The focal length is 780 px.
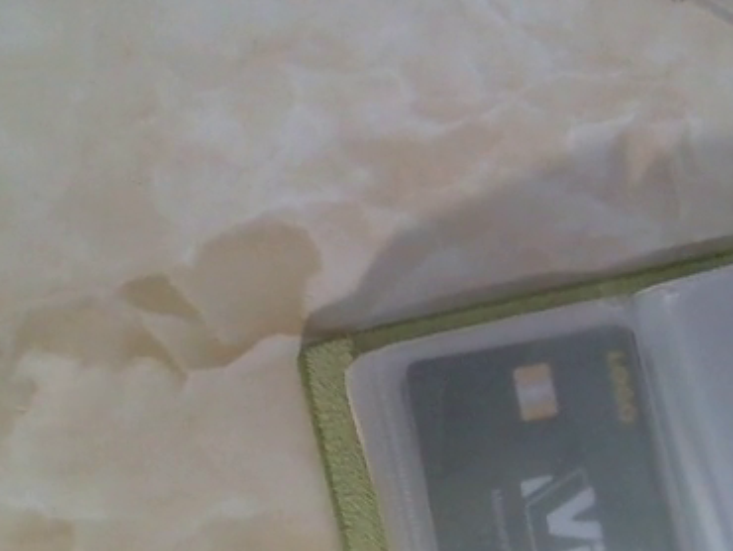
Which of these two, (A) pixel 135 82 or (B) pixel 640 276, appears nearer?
(A) pixel 135 82

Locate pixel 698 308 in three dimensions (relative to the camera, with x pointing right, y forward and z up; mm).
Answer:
(77, 179, -8)

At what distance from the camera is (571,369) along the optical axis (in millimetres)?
165

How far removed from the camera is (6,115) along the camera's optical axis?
150 millimetres

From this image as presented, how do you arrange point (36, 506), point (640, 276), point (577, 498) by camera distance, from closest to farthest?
1. point (36, 506)
2. point (577, 498)
3. point (640, 276)

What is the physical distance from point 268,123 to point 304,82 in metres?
0.013

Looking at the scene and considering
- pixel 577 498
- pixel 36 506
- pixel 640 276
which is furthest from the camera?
pixel 640 276

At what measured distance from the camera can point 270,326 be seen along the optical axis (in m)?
0.158

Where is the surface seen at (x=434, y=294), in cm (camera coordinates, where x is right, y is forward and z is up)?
(1.5, 17.1, -0.4)

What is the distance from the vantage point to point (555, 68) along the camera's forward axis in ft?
0.634

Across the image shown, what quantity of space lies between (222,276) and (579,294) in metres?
0.080

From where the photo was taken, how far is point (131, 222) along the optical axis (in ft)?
0.504

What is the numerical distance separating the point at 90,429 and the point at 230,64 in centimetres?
8.0

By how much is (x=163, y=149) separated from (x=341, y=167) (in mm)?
37

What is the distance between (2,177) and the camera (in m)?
0.148

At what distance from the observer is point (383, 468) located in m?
0.152

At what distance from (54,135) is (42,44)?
0.062ft

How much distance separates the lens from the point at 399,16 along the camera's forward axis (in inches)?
7.16

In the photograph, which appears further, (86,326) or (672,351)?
(672,351)

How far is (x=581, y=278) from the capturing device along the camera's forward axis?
0.183 m

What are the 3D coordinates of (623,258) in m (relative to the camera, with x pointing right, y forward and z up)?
(0.062, 0.188, 0.004)

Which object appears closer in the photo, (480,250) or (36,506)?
(36,506)

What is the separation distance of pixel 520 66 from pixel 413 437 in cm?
9.5
